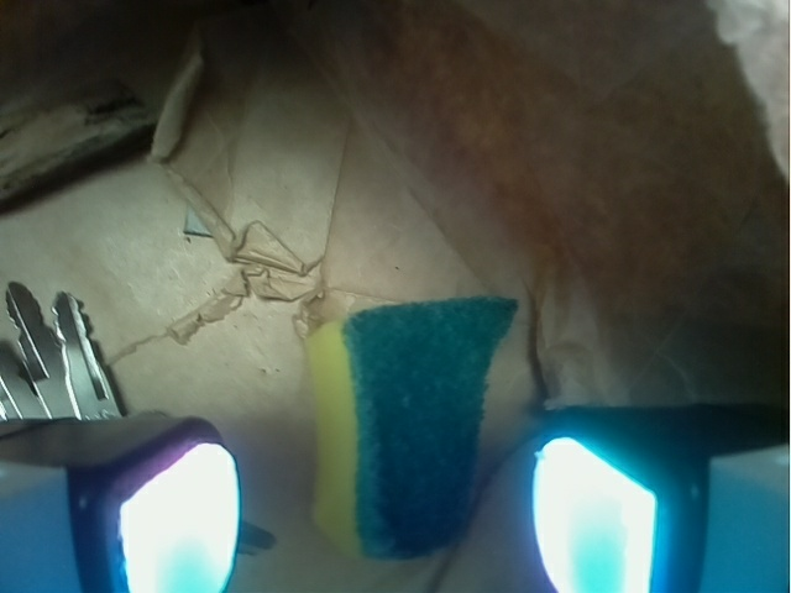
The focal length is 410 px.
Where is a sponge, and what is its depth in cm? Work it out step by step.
Position in the image: (414, 419)
Opposite edges: (411, 303), (422, 555)
Apparent size = √((422 - 411)² + (555 - 303)²) = 252 px
True size ≈ 5.0 cm
Depth = focal length · true size / apparent size = 410 · 5.0 / 252 = 8.1 cm
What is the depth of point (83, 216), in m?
0.101
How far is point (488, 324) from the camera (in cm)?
9.0
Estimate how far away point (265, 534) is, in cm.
10.2
